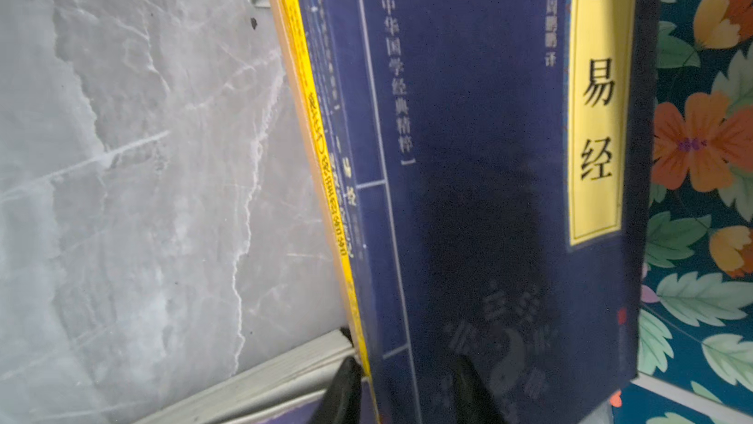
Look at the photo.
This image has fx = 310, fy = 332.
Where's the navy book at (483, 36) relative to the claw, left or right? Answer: Right.
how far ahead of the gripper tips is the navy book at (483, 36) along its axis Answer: Approximately 1.9 inches.
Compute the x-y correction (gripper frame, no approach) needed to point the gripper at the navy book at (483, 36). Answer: Right: 1.1 inches, up: 3.3 inches.
